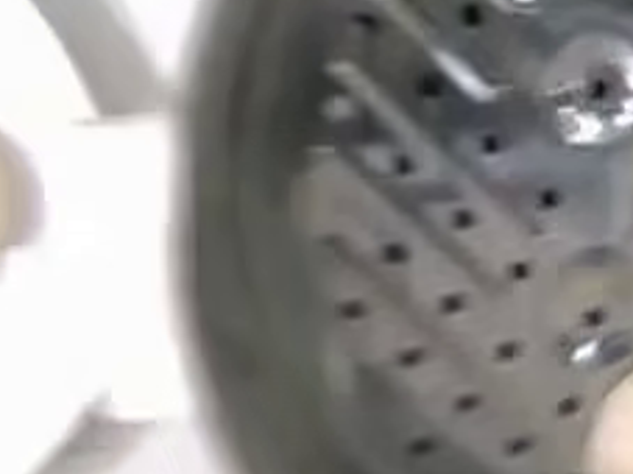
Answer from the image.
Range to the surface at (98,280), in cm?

45.2 cm.

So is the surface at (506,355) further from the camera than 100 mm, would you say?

Yes.

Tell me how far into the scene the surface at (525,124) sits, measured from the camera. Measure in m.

0.280 m.

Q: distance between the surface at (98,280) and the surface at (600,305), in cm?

24.9 cm.

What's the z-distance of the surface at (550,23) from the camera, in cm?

27.1 cm.

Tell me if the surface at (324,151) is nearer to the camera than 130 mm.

No.

